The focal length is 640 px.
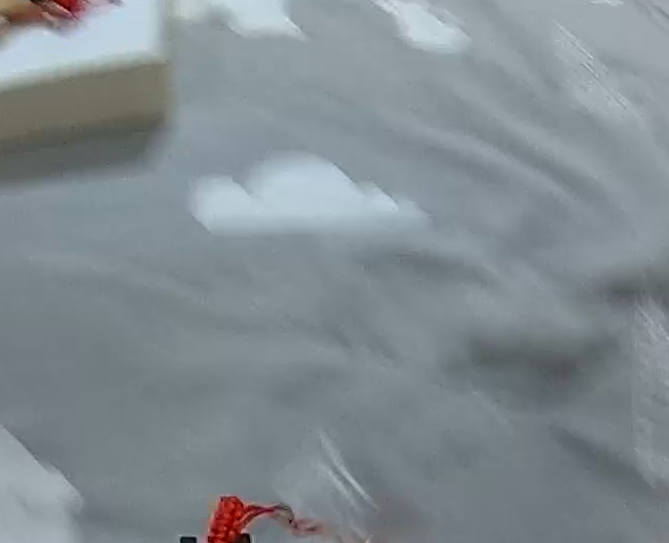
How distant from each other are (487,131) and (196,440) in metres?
0.177

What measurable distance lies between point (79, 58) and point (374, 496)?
0.847 ft

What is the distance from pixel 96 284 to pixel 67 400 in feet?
0.149

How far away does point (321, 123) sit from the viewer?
0.262m

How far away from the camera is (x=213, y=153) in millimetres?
250

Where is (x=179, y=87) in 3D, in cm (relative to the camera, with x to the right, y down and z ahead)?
(-6.7, -8.6, 27.8)

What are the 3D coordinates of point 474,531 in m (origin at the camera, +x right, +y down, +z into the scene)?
(0.041, 0.069, 0.162)

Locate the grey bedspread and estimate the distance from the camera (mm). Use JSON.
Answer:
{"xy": [415, 351], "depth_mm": 196}

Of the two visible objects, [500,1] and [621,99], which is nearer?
[621,99]

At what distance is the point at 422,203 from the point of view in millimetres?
236

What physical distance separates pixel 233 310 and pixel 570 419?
0.113 m

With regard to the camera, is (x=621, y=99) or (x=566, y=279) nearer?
(x=566, y=279)

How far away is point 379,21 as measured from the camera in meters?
0.315

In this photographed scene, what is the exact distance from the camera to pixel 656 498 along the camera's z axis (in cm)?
17.0

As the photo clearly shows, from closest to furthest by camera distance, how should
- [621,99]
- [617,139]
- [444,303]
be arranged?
[444,303] < [617,139] < [621,99]

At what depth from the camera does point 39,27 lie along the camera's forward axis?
32.1 centimetres

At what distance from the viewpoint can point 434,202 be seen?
236mm

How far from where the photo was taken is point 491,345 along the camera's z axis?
19.9 cm

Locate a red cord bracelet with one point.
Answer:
(224, 536)
